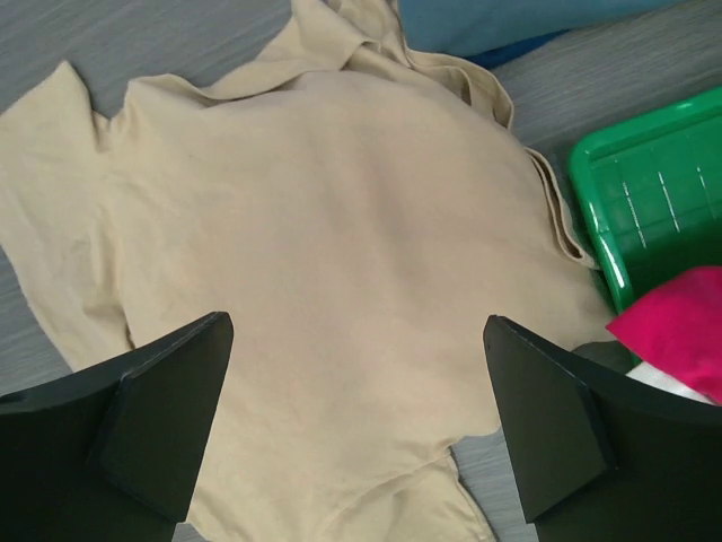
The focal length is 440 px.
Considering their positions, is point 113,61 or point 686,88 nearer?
point 686,88

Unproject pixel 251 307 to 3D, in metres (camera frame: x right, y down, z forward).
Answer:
(-0.103, 0.034, 0.406)

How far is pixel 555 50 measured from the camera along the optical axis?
1.101ft

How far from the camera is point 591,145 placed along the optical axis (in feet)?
0.965

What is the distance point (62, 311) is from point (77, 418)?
0.457m

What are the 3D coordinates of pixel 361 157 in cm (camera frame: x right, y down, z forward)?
(-0.1, -9.5, 37.4)

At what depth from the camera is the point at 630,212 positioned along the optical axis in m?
0.336

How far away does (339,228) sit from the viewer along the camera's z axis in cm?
38.4

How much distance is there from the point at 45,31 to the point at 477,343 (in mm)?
496

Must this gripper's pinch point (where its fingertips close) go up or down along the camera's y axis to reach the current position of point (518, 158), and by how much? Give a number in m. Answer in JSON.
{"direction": "up", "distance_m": 0.107}

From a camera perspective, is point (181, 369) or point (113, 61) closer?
point (181, 369)

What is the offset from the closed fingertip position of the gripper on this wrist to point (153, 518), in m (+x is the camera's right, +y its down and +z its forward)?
(-0.044, 0.037, -0.052)

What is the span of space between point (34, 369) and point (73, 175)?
0.209m

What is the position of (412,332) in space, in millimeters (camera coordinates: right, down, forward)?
(43, 53, 381)

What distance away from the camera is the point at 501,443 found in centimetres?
37.6

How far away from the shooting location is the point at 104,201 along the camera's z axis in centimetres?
42.4

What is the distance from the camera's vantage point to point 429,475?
39.1cm

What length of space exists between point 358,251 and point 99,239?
258mm

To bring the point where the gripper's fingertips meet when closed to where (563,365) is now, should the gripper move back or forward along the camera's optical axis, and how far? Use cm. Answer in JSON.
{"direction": "back", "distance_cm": 5.2}

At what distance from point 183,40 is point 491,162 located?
0.293 m

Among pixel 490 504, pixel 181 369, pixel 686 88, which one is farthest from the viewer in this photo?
pixel 490 504

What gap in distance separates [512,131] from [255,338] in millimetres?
285

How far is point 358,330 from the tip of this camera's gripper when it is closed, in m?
0.242

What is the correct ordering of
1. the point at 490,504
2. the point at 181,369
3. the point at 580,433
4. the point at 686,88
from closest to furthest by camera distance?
the point at 580,433 → the point at 181,369 → the point at 686,88 → the point at 490,504

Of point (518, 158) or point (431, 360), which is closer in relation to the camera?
point (518, 158)

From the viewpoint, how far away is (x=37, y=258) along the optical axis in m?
0.445

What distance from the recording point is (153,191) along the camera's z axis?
41.3cm
